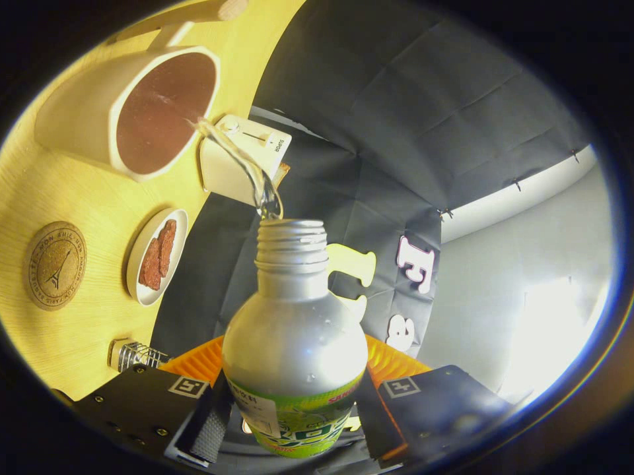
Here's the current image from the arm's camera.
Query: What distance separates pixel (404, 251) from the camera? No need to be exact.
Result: around 109 centimetres
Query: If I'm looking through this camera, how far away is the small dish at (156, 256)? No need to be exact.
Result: around 27 centimetres
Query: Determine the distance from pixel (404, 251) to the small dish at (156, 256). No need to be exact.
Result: around 110 centimetres
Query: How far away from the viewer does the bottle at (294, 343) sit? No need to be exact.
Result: around 7 centimetres
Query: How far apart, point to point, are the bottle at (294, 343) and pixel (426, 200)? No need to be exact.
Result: around 155 centimetres
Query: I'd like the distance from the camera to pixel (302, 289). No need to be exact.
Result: around 8 centimetres
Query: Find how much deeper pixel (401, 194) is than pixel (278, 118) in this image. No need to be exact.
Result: around 30 centimetres
